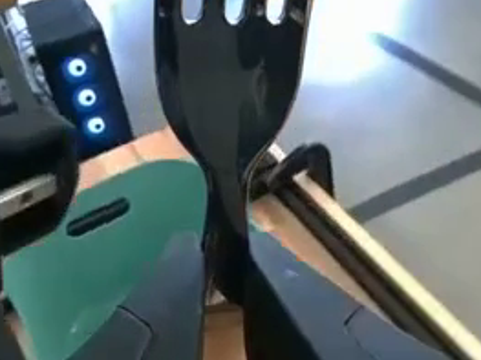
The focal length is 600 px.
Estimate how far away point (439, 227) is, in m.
1.623
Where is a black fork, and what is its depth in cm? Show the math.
Position in the image: (225, 57)
Edges: (157, 37), (301, 71)
Apparent span = √((301 − 157)² + (71 − 37)²) = 148 px
Real span ≈ 2.5 cm
Distance from the camera = focal length × real span / apparent span = 600 × 2.5 / 148 = 10.1 cm
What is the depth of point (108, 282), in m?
0.540
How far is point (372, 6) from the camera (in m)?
2.764
